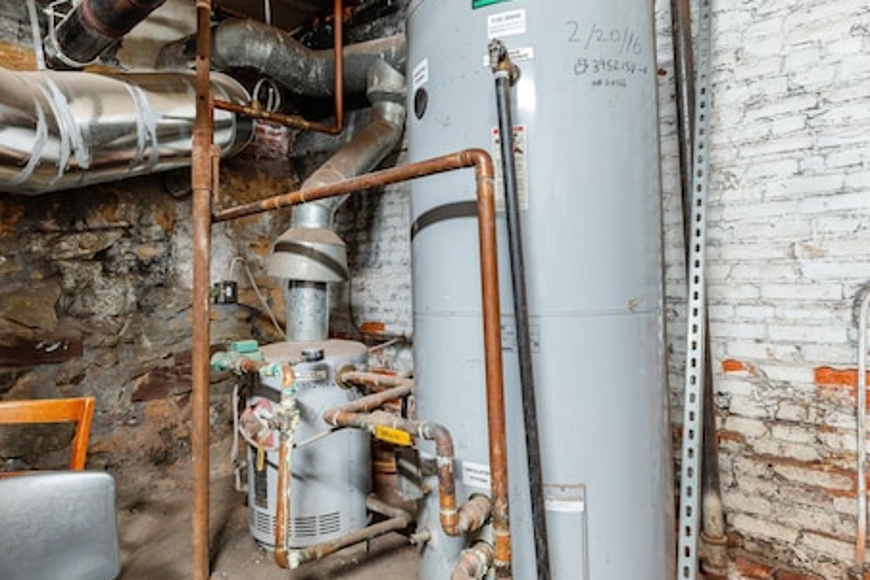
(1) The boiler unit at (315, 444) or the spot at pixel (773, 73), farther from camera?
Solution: The boiler unit at (315, 444).
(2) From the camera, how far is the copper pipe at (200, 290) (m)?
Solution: Approx. 2.422 metres.
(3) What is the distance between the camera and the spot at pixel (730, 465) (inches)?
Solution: Approx. 86.8 inches.
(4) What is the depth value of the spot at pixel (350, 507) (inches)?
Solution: Approx. 101.1 inches.
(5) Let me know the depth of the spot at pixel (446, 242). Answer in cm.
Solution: Approx. 189.6 centimetres.
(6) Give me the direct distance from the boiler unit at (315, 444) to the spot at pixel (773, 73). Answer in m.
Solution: Approx. 2.071 metres.
